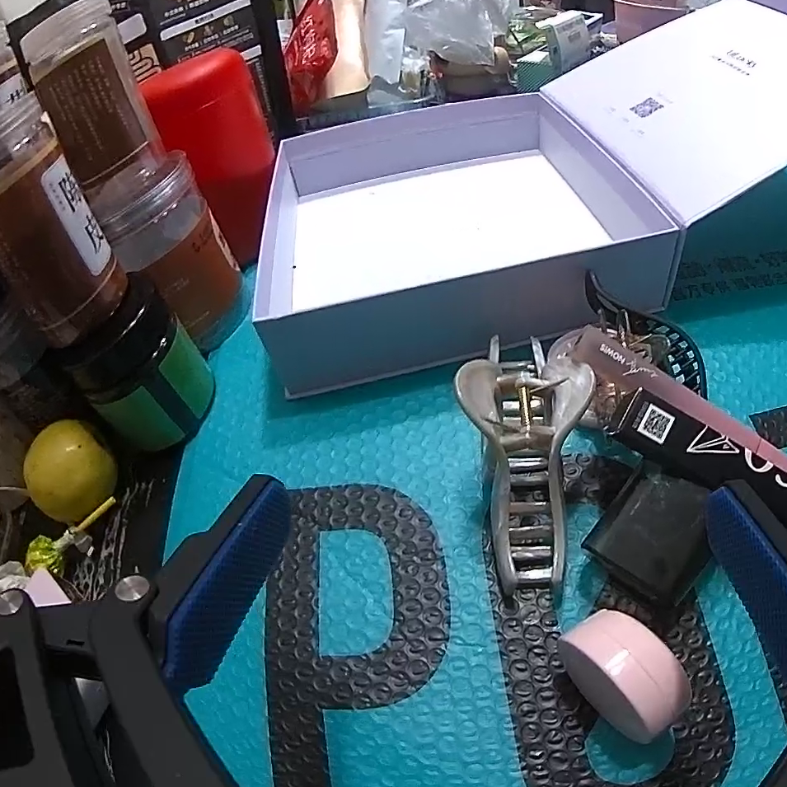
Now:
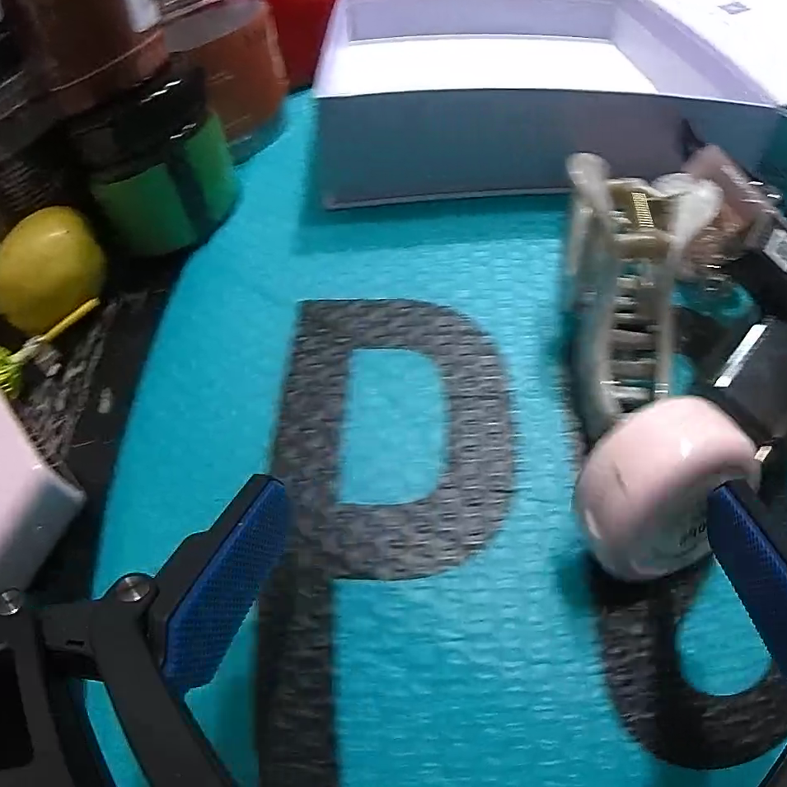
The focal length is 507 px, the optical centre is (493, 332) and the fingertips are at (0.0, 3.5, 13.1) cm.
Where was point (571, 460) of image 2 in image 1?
[491, 611]
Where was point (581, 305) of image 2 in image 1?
[491, 481]
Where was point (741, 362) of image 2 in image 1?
[622, 527]
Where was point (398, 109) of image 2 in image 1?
[328, 319]
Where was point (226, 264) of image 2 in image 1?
[212, 459]
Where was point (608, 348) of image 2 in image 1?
[507, 525]
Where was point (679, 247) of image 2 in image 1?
[560, 436]
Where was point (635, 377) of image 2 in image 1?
[537, 542]
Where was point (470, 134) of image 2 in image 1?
[390, 327]
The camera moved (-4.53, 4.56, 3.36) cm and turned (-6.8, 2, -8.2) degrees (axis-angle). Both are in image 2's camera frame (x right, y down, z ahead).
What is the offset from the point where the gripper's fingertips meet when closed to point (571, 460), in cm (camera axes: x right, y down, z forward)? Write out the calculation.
In image 1: (491, 611)
Lens distortion: large, but it has little effect on this depth
Corrected for the turn = (491, 611) rotated by (6.8, -2, 8.2) degrees = (440, 534)
Parallax in x = 440 - 571 = -131 px
Pixels from centre = 440 - 493 = -53 px
Depth = (focal length * move right - pixels from centre * move ahead) / parallax = (507 * (-4.53) - (-53) * 3.36) / (-131) = (-2296.71 - (-178.08)) / (-131) = -2118.63 / (-131) = 16.2 cm
Right of the camera: about 2.6 cm
Down from the camera: about 4.2 cm
Offset = (right, down, depth) - fingertips = (2.6, 4.2, 16.2) - (0.0, 3.5, 13.1) = (2.6, 0.7, 3.1) cm
Between the fingers? no
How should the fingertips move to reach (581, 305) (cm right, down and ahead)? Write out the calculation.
In image 1: (491, 481)
Lens distortion: small
Corrected for the turn = (491, 481) rotated by (6.8, -2, 8.2) degrees = (457, 415)
Parallax in x = 457 - 581 = -124 px
Pixels from centre = 457 - 493 = -36 px
Depth = (focal length * move right - pixels from centre * move ahead) / parallax = (507 * (-4.53) - (-36) * 3.36) / (-124) = (-2296.71 - (-120.96)) / (-124) = -2175.75 / (-124) = 17.5 cm
Right of the camera = (x - centre x) * depth / focal length = (581 - 493) * 17.5 / 507 = 3.0 cm
Down from the camera = (y - centre y) * depth / focal length = (305 - 332) * 17.5 / 507 = -0.9 cm
Offset = (right, down, depth) - fingertips = (3.0, -0.9, 17.5) - (0.0, 3.5, 13.1) = (3.0, -4.4, 4.4) cm
Between the fingers? no
